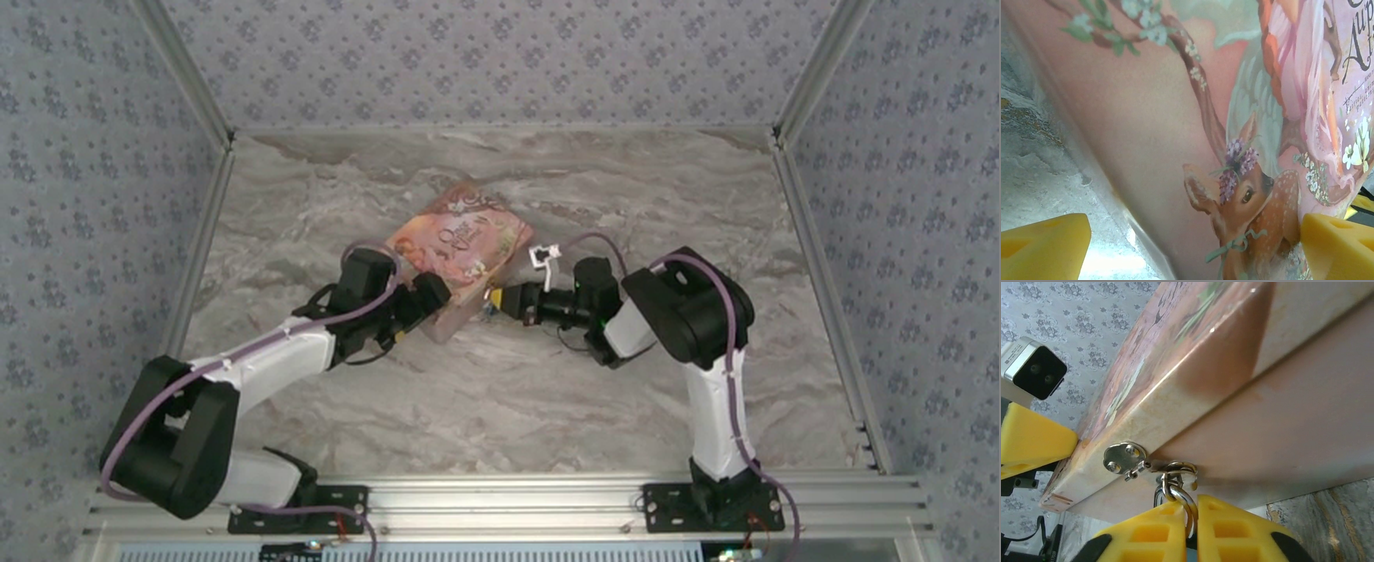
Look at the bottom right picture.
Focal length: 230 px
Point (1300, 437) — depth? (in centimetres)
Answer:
6.7 centimetres
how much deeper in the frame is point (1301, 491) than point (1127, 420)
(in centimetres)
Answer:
3.2 centimetres
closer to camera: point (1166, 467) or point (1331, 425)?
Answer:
point (1331, 425)
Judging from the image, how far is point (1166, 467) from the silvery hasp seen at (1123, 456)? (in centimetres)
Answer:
1.8 centimetres
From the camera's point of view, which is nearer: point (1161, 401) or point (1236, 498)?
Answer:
point (1161, 401)
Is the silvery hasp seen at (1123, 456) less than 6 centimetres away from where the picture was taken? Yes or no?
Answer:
no
